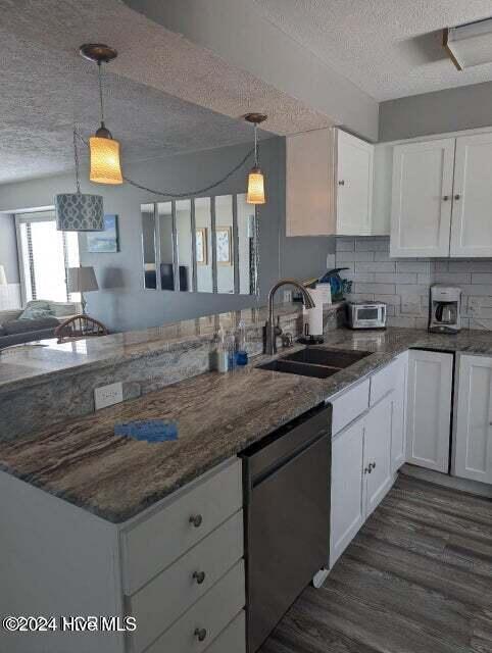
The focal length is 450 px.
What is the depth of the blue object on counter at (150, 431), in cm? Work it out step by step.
Edges: (114, 430), (177, 430)
Physical size ≈ 20.0 cm
Size in pixels = 177 - 114 = 63 px
Distance = focal length × physical size / size in pixels = 450 × 20.0 / 63 = 142.9 cm
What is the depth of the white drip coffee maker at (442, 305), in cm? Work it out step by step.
Edges: (444, 285), (444, 333)
Physical size ≈ 32.2 cm
Size in pixels = 333 - 285 = 48 px
Distance = focal length × physical size / size in pixels = 450 × 32.2 / 48 = 301.9 cm
